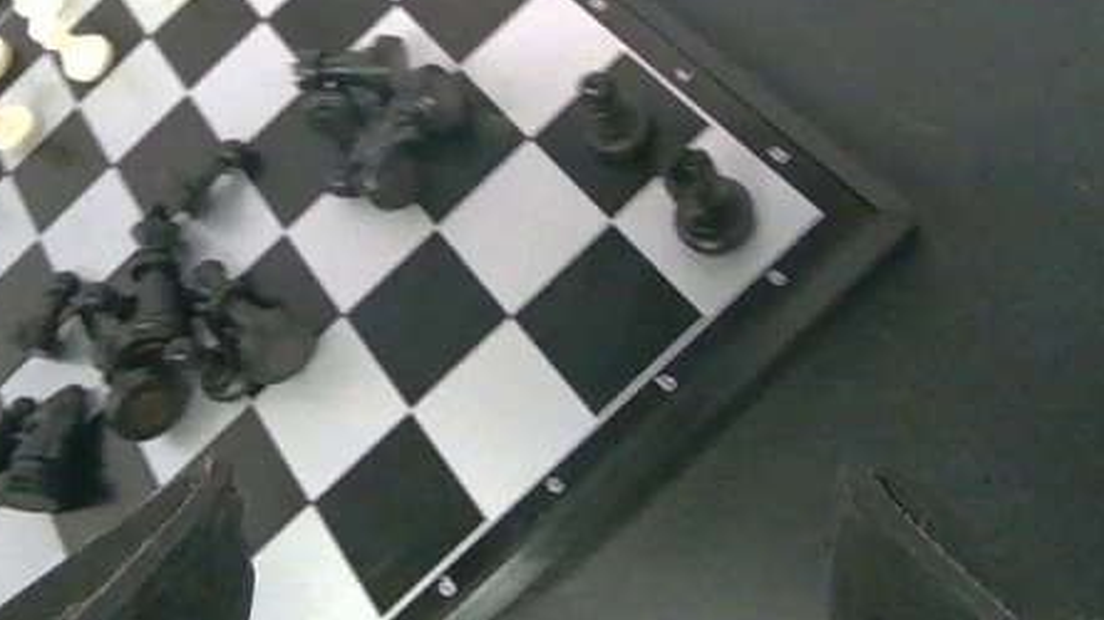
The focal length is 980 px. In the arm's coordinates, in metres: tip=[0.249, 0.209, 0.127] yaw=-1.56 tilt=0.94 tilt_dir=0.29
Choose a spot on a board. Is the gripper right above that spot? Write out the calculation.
Board: at (532, 353)
Going straight down, the gripper lands at: (746, 587)
Error right in the image: about -0.039 m
Error up in the image: about 0.048 m
Image right, in the arm's axes = (cos(yaw), sin(yaw)) = (cos(-1.56), sin(-1.56)) = (0.011, -1.000)
Image up, in the arm's axes = (-sin(yaw), cos(yaw)) = (1.000, 0.011)
Move = error right * image right + error up * image up = -0.039 * (0.011, -1.000) + 0.048 * (1.000, 0.011) = (0.048, 0.040) m
New position = tip + move = (0.249, 0.209) + (0.048, 0.040) = (0.297, 0.249) m
Length of the move = sqrt(0.048^2 + 0.040^2) = 0.062 m
Lined up (within 0.02 m)? 0.062 >= 0.02, so no
